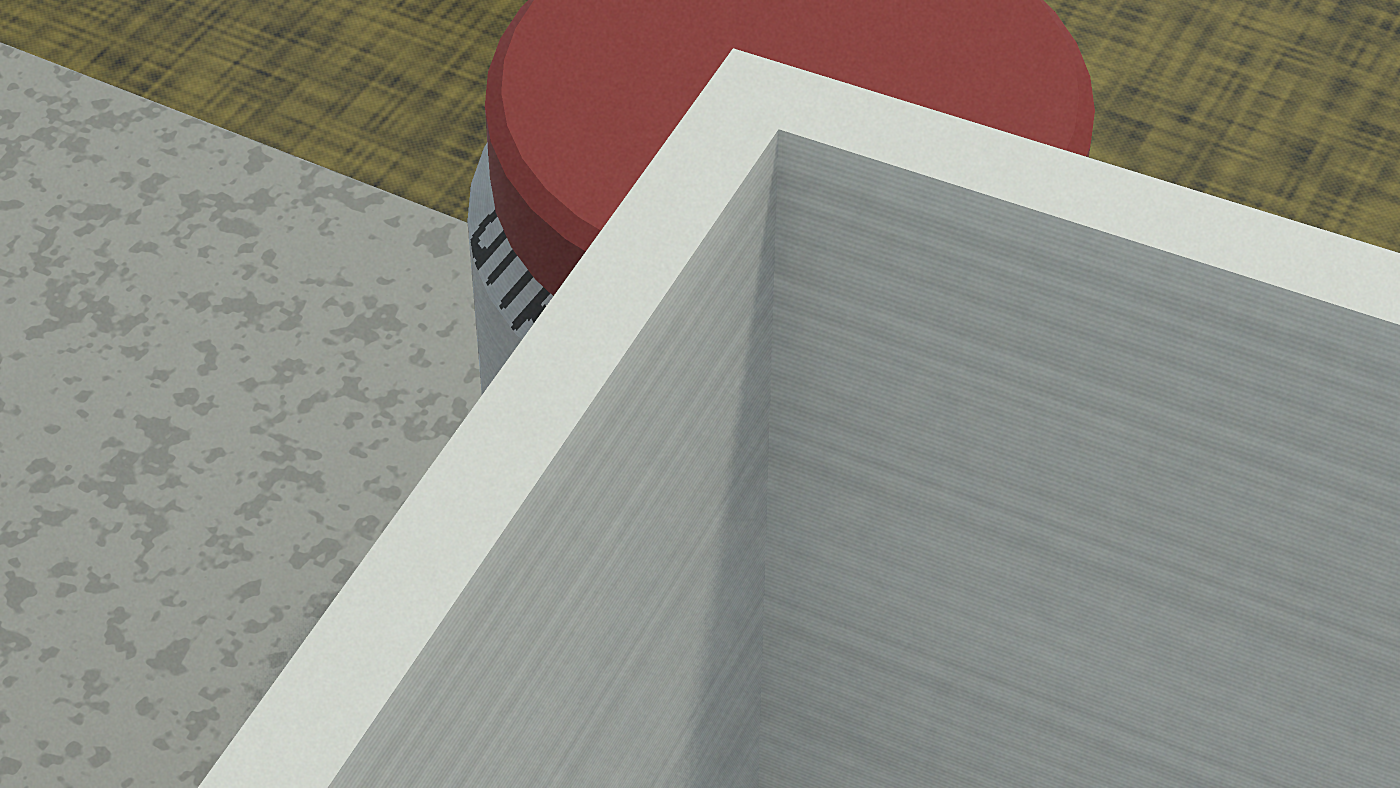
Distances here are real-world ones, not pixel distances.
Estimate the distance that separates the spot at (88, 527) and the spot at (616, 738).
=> approx 200 mm
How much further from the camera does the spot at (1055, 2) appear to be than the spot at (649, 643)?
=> Around 1238 mm deeper.
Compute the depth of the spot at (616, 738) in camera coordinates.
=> It's 237 mm away.
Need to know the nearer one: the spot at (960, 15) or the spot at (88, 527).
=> I'd say the spot at (960, 15).
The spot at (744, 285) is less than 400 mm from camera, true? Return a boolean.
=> True
